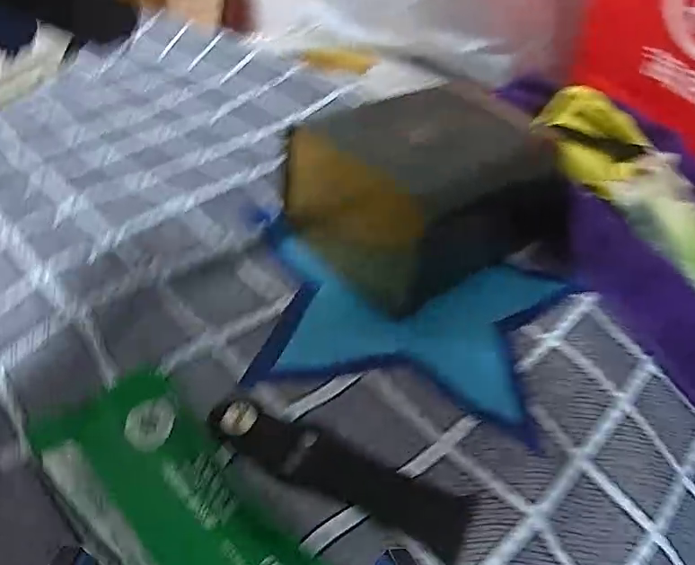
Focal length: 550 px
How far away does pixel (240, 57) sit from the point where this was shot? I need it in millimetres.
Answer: Approx. 367 millimetres.
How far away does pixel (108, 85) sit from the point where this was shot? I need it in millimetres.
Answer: Approx. 335 millimetres.
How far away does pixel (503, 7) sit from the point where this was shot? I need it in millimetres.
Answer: Approx. 417 millimetres.
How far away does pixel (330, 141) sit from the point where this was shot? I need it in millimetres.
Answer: Approx. 214 millimetres.
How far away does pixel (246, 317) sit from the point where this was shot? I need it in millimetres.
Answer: Approx. 194 millimetres.
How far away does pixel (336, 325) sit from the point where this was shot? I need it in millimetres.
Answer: Approx. 200 millimetres.
